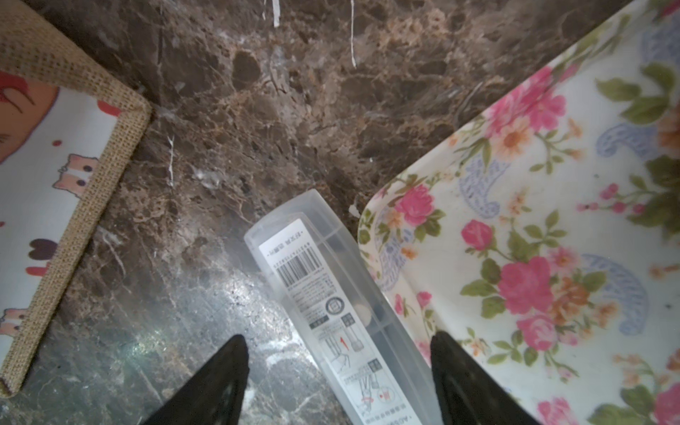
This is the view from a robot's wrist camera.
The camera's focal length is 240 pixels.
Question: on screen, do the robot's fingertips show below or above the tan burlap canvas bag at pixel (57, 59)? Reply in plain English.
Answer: In the photo, the robot's fingertips are below the tan burlap canvas bag at pixel (57, 59).

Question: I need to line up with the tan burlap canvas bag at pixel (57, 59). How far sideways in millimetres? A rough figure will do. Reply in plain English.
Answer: Close to 115 mm to the left.

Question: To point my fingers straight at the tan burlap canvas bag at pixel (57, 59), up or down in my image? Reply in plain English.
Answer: Up, in the image.

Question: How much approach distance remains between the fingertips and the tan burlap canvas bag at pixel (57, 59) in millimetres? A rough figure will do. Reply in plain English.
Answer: About 49 mm, forward only.

